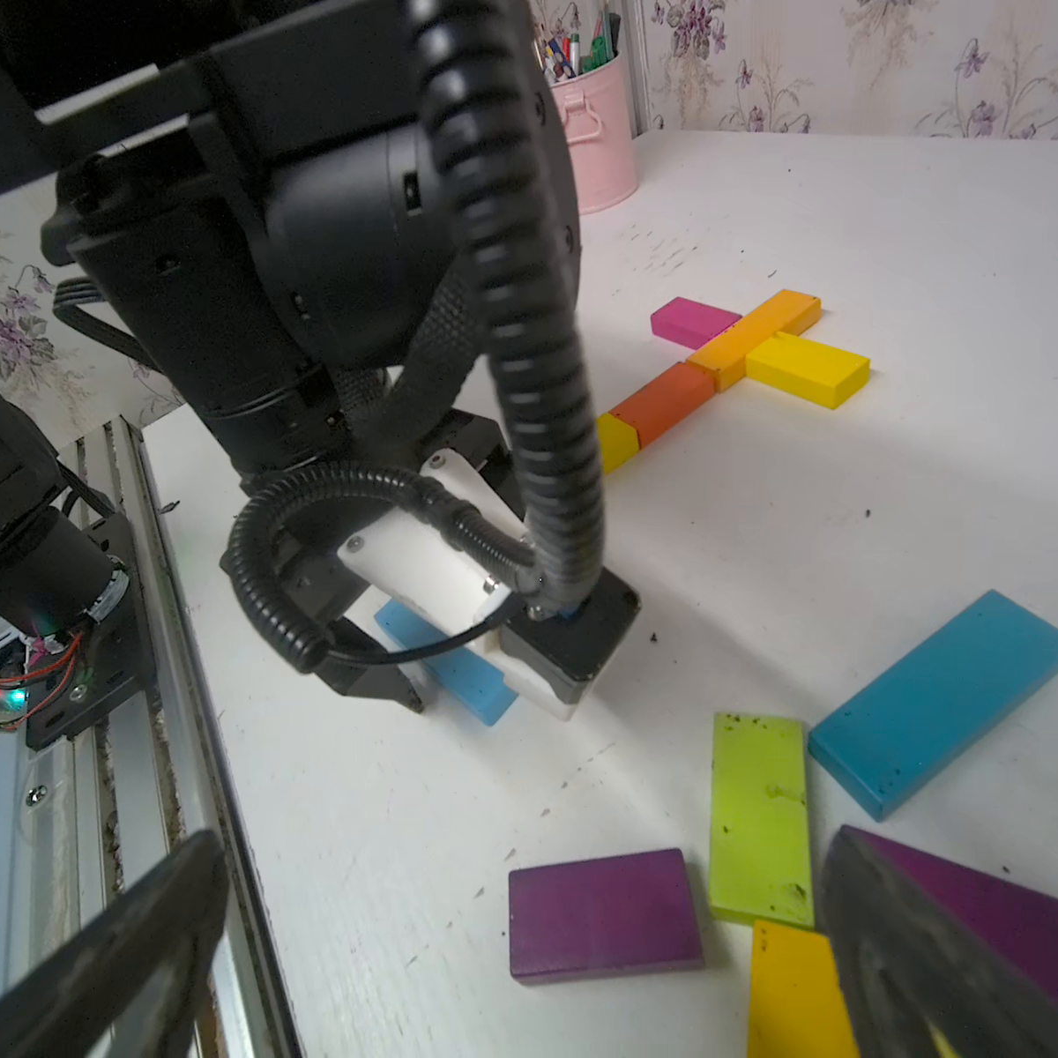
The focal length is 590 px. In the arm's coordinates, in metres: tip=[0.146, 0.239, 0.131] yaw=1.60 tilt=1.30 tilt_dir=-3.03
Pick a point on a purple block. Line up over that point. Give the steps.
Purple block: pixel (603, 911)
Spot straight below the gripper: (634, 1029)
Error right in the image ≈ -0.003 m
Error up in the image ≈ 0.026 m
Image right, in the arm's axes = (cos(yaw), sin(yaw)) = (cos(1.60), sin(1.60)) = (-0.029, 1.000)
Image up, in the arm's axes = (-sin(yaw), cos(yaw)) = (-1.000, -0.029)
Move = error right × image right + error up × image up = -0.003 × (-0.029, 1.000) + 0.026 × (-1.000, -0.029) = (-0.026, -0.004) m
Goal = tip + move = (0.146, 0.239) + (-0.026, -0.004) = (0.120, 0.235) m
Length of the move = √((-0.026)² + (-0.004)²) = 0.026 m
Lined up before moving (within 0.02 m)? 0.026 ≥ 0.02, so no
